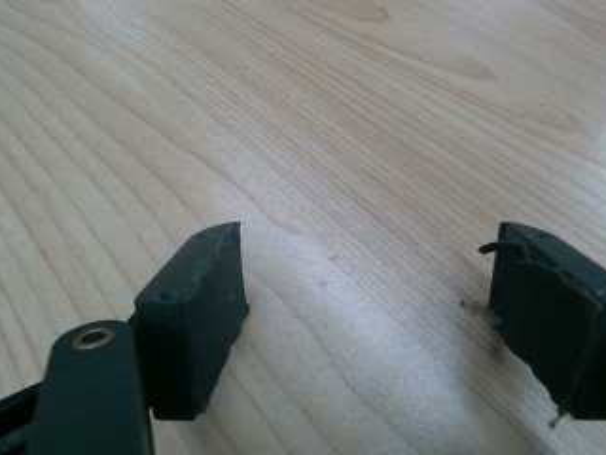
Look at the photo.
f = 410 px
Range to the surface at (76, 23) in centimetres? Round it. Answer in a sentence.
The z-distance from the camera to the surface at (76, 23) is 17 centimeters.

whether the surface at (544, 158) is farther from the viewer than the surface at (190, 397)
Yes.

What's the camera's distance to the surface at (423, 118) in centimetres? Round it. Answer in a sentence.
From where the picture was taken, the surface at (423, 118) is about 14 centimeters away.

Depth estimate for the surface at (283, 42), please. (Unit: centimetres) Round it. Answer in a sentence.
The surface at (283, 42) lies at roughly 16 centimeters from the camera.

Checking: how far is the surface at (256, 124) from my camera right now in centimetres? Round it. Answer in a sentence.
From the viewpoint of this photo, the surface at (256, 124) is 14 centimeters away.

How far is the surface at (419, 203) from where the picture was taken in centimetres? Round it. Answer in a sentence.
The camera sees the surface at (419, 203) at a depth of 12 centimeters.

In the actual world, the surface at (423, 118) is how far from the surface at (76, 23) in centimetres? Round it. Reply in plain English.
Straight-line distance, the surface at (423, 118) to the surface at (76, 23): 14 centimeters.

